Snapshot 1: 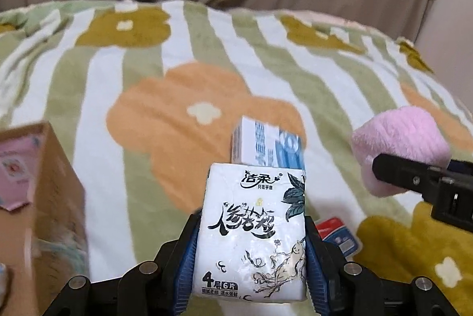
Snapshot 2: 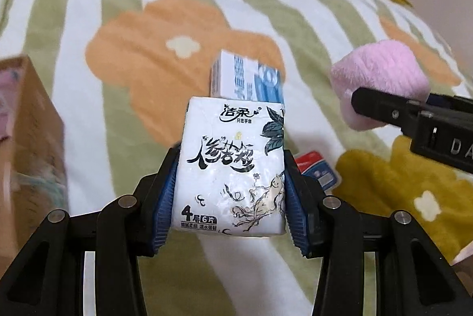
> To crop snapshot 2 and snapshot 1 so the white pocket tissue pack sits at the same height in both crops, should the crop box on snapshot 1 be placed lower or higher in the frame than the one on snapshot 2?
lower
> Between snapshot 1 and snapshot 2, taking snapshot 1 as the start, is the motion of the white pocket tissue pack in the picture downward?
no
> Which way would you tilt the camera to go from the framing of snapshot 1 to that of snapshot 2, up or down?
down
